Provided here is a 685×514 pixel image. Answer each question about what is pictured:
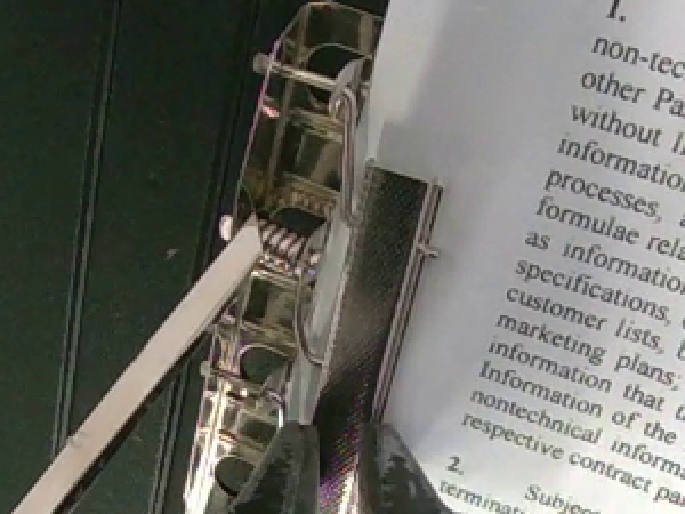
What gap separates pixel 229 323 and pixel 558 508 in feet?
0.189

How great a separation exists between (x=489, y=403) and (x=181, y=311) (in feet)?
0.155

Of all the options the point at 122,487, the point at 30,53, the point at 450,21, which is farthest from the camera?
the point at 122,487

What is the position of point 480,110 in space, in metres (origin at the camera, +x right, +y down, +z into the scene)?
(0.018, -0.019, 0.130)

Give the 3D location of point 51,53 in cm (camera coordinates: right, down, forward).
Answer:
(-4.3, -3.0, 14.7)

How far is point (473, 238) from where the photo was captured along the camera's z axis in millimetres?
137

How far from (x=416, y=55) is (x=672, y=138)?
1.34 inches

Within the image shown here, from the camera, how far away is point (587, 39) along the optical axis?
0.403ft

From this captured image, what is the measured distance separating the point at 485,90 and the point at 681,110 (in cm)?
2.5

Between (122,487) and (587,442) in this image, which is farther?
(122,487)

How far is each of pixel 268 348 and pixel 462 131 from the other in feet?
0.144

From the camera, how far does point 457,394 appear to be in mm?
146

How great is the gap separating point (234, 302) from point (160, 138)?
2.7cm

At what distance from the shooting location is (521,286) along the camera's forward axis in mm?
137

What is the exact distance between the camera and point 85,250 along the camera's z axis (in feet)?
0.518

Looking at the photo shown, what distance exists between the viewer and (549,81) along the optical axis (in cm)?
12.6

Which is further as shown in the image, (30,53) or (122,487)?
(122,487)

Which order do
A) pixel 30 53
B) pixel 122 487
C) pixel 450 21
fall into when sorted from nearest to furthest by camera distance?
1. pixel 450 21
2. pixel 30 53
3. pixel 122 487

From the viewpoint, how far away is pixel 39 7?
0.145m

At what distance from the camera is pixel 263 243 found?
139 millimetres

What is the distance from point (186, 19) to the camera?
0.456ft

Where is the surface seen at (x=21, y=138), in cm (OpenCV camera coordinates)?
(-5.0, -1.8, 15.4)
